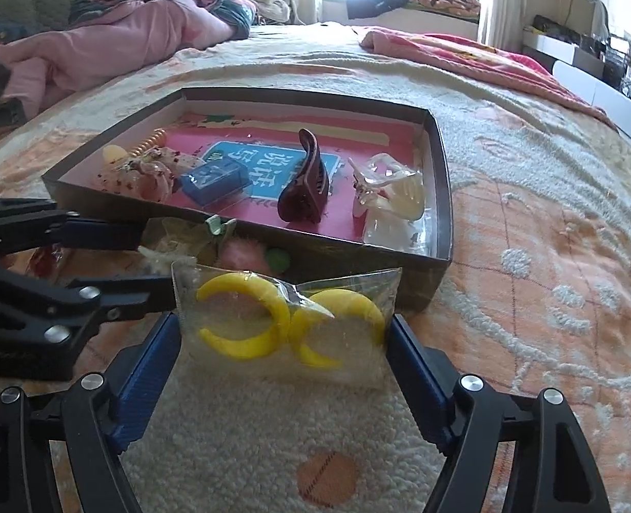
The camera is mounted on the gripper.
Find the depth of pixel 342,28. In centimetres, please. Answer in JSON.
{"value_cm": 127.5}
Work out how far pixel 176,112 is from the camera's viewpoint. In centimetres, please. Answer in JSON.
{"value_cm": 33.1}
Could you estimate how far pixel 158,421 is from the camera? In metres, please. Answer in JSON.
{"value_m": 0.104}
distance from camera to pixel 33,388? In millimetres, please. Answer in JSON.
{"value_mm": 101}
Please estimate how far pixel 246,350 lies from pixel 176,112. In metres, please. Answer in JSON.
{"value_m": 0.340}
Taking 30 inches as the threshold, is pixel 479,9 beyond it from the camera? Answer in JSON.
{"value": true}
